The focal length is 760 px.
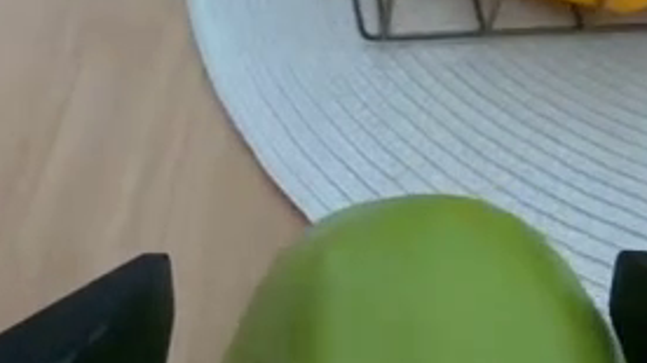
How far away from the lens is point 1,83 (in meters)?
0.179

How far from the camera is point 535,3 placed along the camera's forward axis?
193mm

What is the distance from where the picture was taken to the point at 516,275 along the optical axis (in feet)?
0.340

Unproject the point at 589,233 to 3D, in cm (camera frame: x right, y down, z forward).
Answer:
(5.4, 1.0, 15.4)

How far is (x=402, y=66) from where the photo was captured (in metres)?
0.179

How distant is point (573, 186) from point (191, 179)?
8.1cm

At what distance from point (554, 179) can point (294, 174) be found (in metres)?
0.055

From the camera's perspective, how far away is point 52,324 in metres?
0.081

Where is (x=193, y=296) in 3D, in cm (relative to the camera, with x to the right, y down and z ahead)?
(-2.5, 2.2, 14.9)

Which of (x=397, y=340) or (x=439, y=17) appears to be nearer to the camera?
(x=397, y=340)

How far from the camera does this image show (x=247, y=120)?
6.73 inches

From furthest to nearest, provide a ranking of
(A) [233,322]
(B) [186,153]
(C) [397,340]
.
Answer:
(B) [186,153]
(A) [233,322]
(C) [397,340]

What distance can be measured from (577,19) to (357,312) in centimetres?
12.2

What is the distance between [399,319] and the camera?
0.321 feet

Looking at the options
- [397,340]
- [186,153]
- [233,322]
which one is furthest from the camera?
[186,153]

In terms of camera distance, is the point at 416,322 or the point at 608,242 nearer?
the point at 416,322

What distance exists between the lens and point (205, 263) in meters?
0.153

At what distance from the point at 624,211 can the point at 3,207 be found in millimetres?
130

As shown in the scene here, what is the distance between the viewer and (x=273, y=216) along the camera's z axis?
0.159 meters

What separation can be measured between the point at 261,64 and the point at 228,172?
3.0 centimetres

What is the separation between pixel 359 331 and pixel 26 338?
1.59 inches

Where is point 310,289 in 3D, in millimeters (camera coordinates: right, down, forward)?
(-2, 15, 106)

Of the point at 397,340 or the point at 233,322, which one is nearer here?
the point at 397,340
